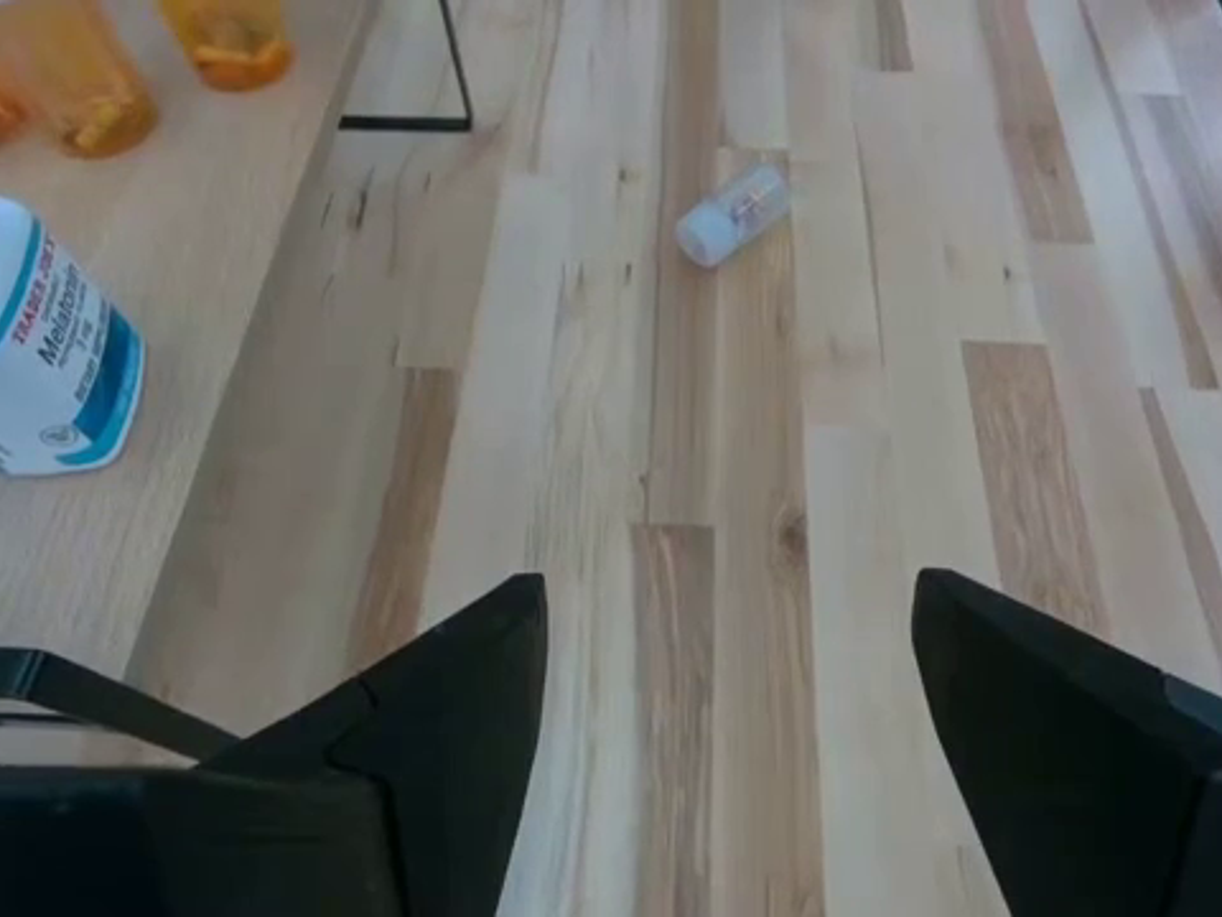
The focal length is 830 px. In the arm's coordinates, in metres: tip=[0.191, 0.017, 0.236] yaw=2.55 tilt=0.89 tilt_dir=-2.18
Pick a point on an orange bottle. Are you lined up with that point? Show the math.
Orange bottle: pixel (243, 64)
Going straight down, the gripper lands at: (676, 846)
Gap right in the image ~ -0.164 m
Gap up in the image ~ 0.249 m
Image right, in the arm's axes = (cos(yaw), sin(yaw)) = (cos(2.55), sin(2.55)) = (-0.830, 0.558)
Image up, in the arm's axes = (-sin(yaw), cos(yaw)) = (-0.558, -0.830)
Move = gap right * image right + gap up * image up = -0.164 * (-0.830, 0.558) + 0.249 * (-0.558, -0.830) = (-0.003, -0.298) m
New position = tip + move = (0.191, 0.017) + (-0.003, -0.298) = (0.188, -0.281) m
Length of the move = sqrt((-0.003)**2 + (-0.298)**2) = 0.298 m
Lined up (within 0.02 m)? 0.298 >= 0.02, so no
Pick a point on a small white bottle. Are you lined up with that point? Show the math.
Small white bottle: pixel (739, 212)
Going straight down, the gripper lands at: (676, 846)
Gap right in the image ~ 0.040 m
Gap up in the image ~ 0.324 m
Image right, in the arm's axes = (cos(yaw), sin(yaw)) = (cos(2.55), sin(2.55)) = (-0.830, 0.558)
Image up, in the arm's axes = (-sin(yaw), cos(yaw)) = (-0.558, -0.830)
Move = gap right * image right + gap up * image up = 0.040 * (-0.830, 0.558) + 0.324 * (-0.558, -0.830) = (-0.214, -0.247) m
New position = tip + move = (0.191, 0.017) + (-0.214, -0.247) = (-0.023, -0.230) m
Length of the move = sqrt((-0.214)**2 + (-0.247)**2) = 0.327 m
Lined up (within 0.02 m)? 0.327 >= 0.02, so no
